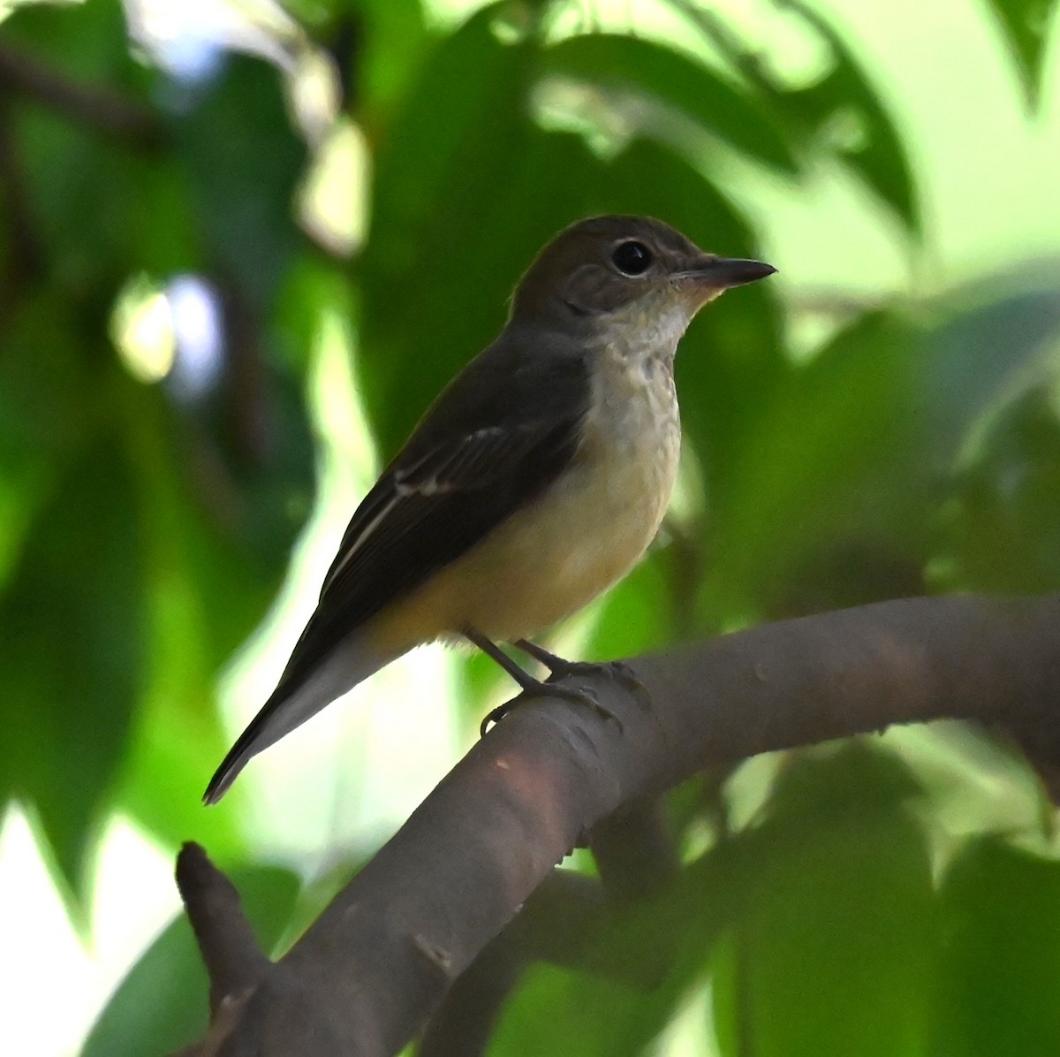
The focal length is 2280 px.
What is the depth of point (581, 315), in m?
0.374
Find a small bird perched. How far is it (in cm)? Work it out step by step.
Location: (518, 475)
Edge pixels: (212, 802), (695, 250)
Apparent size = sqrt((695 - 212)**2 + (802 - 250)**2) = 733 px
True size ~ 10.8 cm
Distance = focal length * true size / apparent size = 2280 * 10.8 / 733 = 33.6 cm
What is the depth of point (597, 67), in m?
0.270
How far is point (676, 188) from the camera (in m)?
0.271
